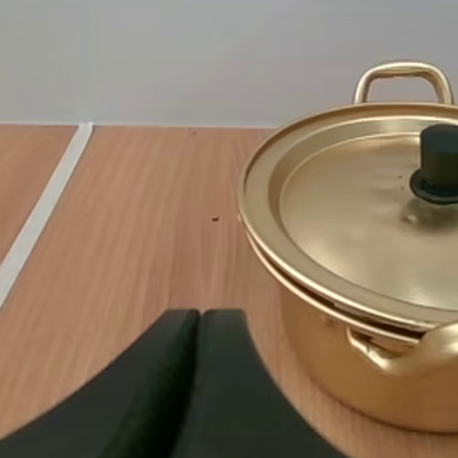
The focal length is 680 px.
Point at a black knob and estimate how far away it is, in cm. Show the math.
Location: (446, 162)
Opposite edges: (442, 204), (445, 124)
Size in pixels = √((445 − 442)² + (204 − 124)²) = 80 px
Physical size ≈ 3.3 cm
Depth = focal length × physical size ÷ size in pixels = 680 × 3.3 ÷ 80 = 28.1 cm
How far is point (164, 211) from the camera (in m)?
0.407
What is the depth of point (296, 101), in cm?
49.0
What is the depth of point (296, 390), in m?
0.287
